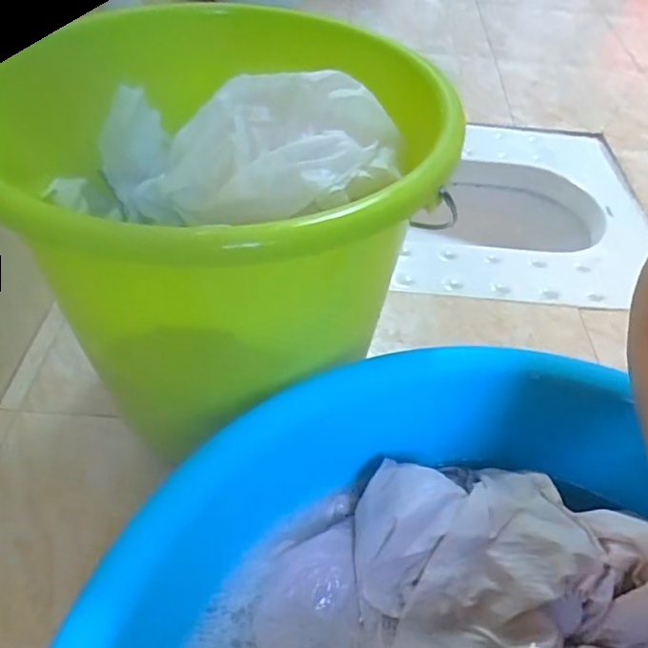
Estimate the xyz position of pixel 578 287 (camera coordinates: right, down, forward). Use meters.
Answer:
(0.327, -0.047, 0.717)

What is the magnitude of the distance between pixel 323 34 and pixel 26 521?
470 millimetres

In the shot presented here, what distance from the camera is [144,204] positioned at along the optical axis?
469 mm

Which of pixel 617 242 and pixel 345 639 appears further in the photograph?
pixel 617 242

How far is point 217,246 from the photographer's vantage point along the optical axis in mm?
262

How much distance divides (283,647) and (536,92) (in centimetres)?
107.6

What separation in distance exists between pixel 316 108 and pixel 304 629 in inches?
13.65

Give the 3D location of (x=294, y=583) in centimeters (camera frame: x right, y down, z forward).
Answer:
(-1.9, 17.1, 36.9)

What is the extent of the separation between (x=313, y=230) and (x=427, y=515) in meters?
0.217

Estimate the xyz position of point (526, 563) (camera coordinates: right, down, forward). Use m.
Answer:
(0.128, 0.151, 0.353)

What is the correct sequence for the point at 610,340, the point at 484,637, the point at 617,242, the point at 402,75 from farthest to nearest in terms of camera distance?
the point at 617,242
the point at 610,340
the point at 402,75
the point at 484,637

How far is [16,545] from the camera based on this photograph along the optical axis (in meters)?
0.451

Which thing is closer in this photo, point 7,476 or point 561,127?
point 7,476

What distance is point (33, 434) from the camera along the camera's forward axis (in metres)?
0.518

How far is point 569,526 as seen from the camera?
0.362m

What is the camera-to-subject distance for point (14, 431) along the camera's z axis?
51.9 cm

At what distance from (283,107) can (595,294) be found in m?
0.499

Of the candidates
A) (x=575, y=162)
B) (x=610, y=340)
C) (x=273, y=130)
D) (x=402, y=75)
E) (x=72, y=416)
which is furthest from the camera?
(x=575, y=162)

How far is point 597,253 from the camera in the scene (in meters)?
0.758

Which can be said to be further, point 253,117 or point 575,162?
point 575,162

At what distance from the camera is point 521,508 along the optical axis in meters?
0.372

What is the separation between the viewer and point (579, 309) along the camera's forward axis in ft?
2.256

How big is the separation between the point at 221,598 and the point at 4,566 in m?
0.204
